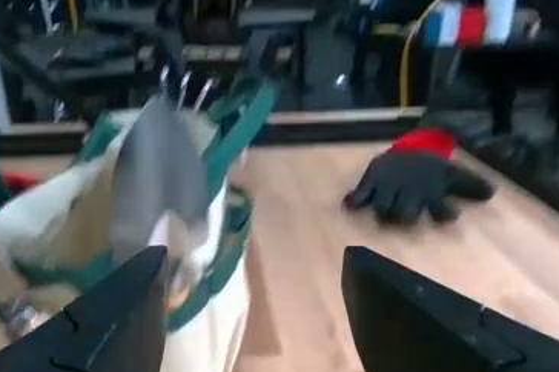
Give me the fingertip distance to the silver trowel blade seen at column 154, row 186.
9.1 centimetres

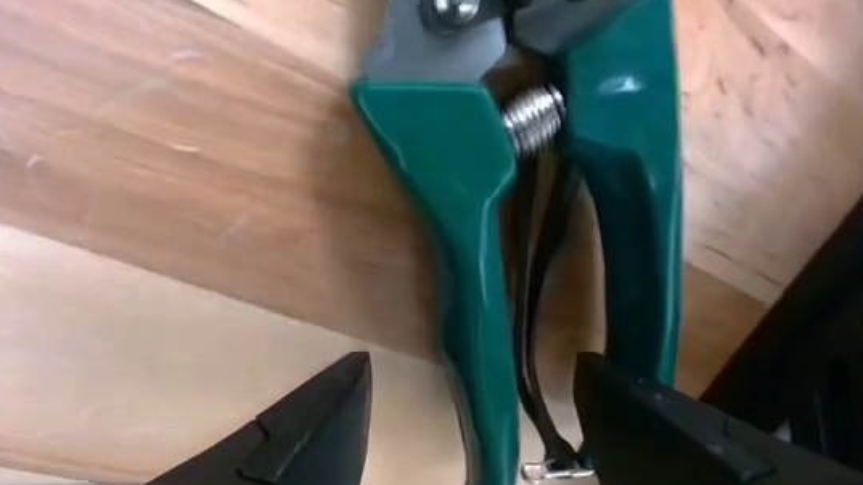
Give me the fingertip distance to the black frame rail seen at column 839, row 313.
8.6 centimetres

